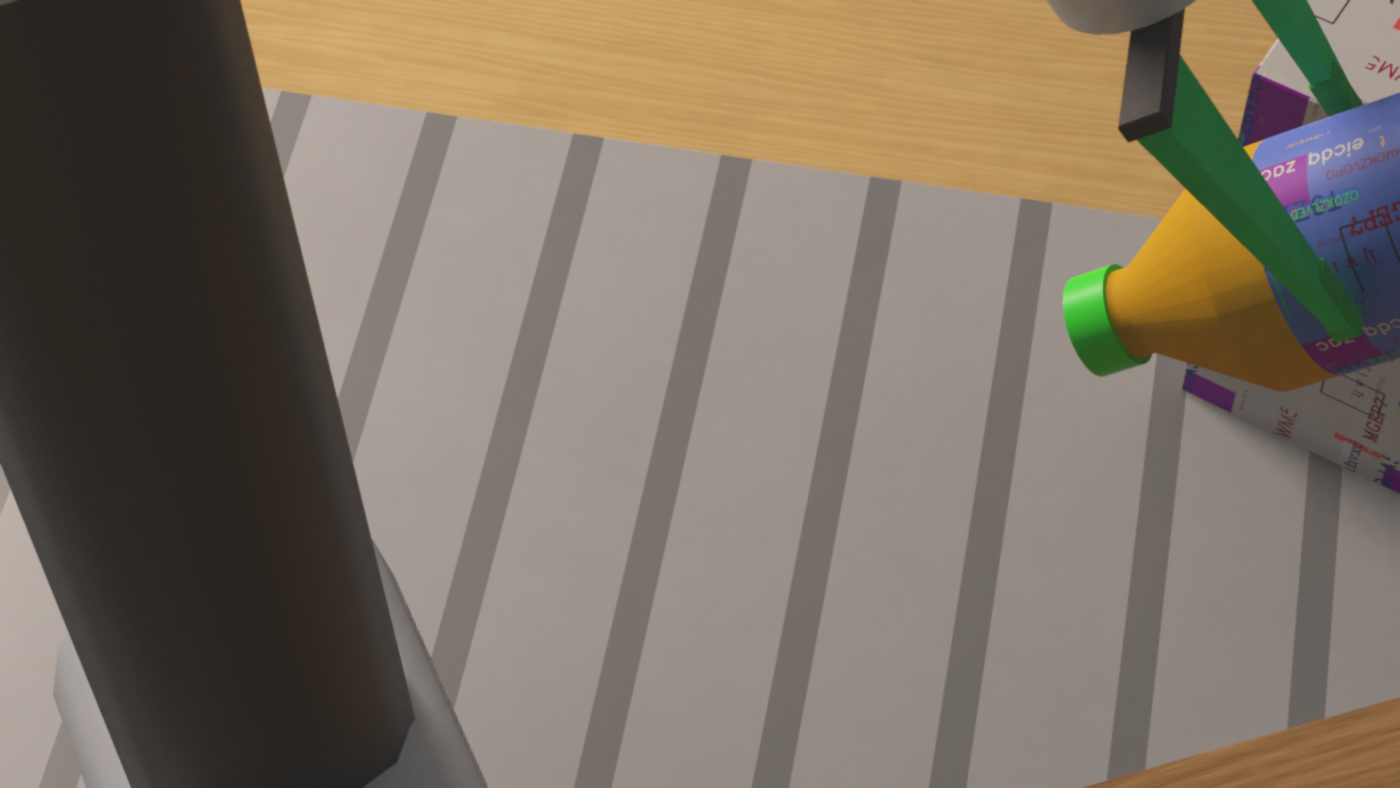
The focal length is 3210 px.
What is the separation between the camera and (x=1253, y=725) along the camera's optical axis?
41.09 inches

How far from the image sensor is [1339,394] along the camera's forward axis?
1080 mm

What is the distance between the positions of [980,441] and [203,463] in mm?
471

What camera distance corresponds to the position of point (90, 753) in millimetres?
865

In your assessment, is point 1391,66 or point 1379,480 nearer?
point 1391,66

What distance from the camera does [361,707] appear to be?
799 mm

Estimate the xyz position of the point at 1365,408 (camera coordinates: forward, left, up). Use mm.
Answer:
(1078, -223, -5)

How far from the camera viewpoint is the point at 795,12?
2087 millimetres

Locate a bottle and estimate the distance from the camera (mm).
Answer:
(1234, 295), 866 mm

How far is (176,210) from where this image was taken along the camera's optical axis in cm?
62.3

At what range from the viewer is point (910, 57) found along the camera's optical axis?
2.06 meters

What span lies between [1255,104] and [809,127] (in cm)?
103.2

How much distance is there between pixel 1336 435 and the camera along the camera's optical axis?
43.15 inches

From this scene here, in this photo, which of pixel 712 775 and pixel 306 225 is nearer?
pixel 712 775

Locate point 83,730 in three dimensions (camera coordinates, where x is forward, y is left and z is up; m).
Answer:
(0.868, 0.167, -0.091)

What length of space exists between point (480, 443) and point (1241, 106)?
1046 millimetres

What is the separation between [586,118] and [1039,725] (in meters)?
1.04

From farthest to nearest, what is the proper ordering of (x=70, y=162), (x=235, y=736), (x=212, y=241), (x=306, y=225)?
1. (x=306, y=225)
2. (x=235, y=736)
3. (x=212, y=241)
4. (x=70, y=162)
